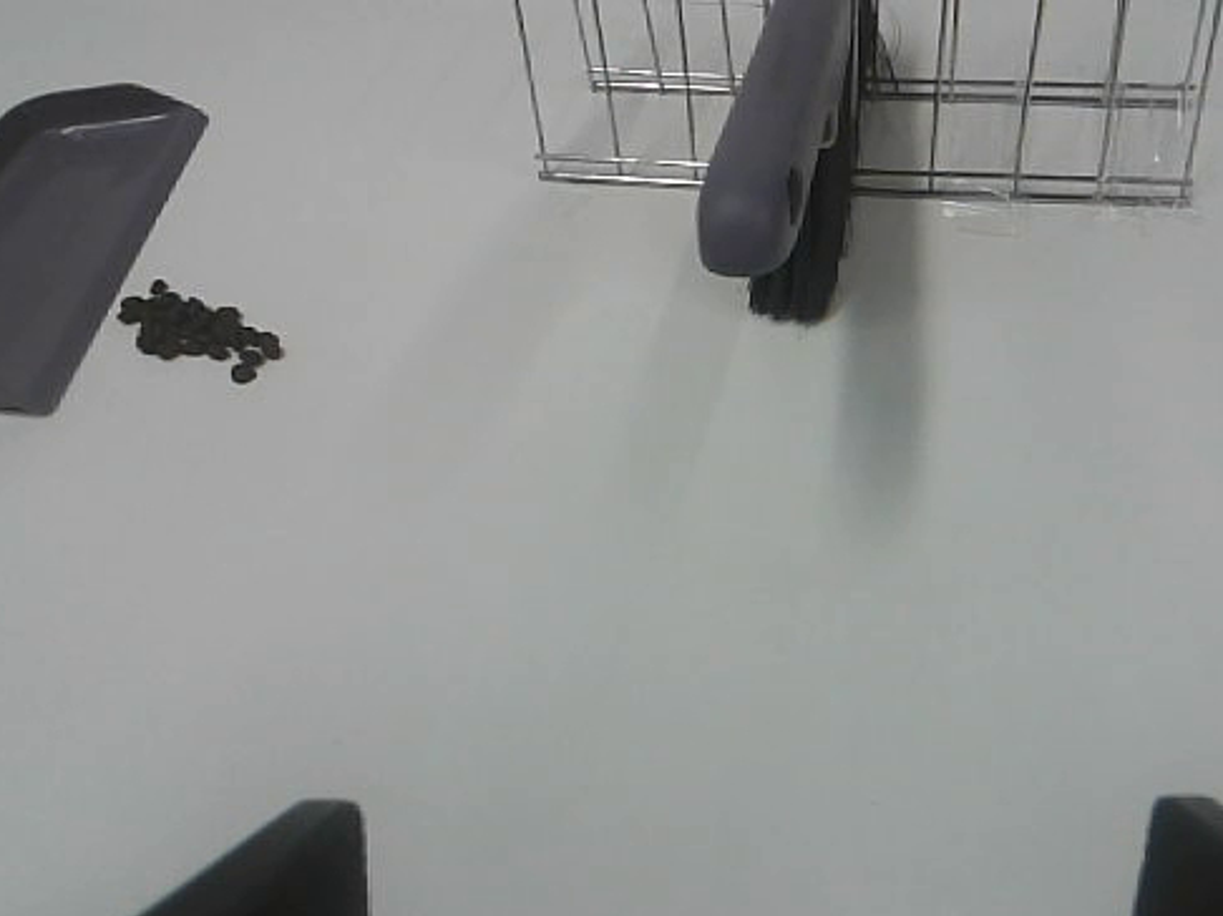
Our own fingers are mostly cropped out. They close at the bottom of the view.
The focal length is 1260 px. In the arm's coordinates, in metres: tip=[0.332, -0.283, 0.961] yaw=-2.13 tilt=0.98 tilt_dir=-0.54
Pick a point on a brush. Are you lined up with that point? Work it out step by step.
Brush: at (778, 139)
Going straight down, the gripper lands: below the image
Offset right in the image ≈ 0.009 m
Offset up in the image ≈ 0.265 m
Image right, in the arm's axes = (cos(yaw), sin(yaw)) = (cos(-2.13), sin(-2.13)) = (-0.531, -0.848)
Image up, in the arm's axes = (-sin(yaw), cos(yaw)) = (0.848, -0.531)
Move = offset right * image right + offset up * image up = 0.009 * (-0.531, -0.848) + 0.265 * (0.848, -0.531) = (0.220, -0.148) m
Goal = tip + move = (0.332, -0.283) + (0.220, -0.148) = (0.552, -0.431) m
Distance to move = sqrt(0.220^2 + (-0.148)^2) = 0.265 m
Lined up (within 0.02 m)? 0.265 >= 0.02, so no
